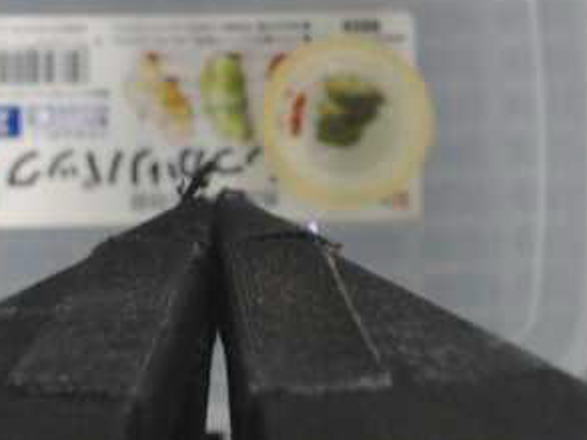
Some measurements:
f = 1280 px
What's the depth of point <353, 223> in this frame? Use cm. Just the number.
31.5
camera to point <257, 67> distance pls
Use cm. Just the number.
31.9
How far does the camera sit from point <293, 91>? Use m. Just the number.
0.317
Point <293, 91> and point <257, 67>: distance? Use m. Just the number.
0.011
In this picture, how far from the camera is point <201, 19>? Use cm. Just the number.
32.0
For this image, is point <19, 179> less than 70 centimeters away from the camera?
yes
